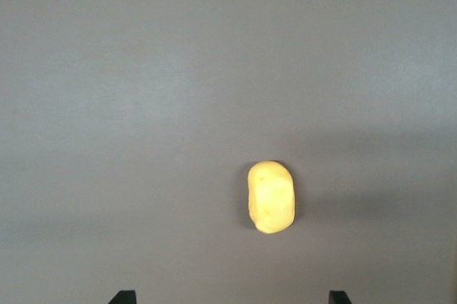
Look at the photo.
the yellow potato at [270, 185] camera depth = 0.38 meters
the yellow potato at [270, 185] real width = 0.06 meters
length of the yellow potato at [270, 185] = 0.09 meters
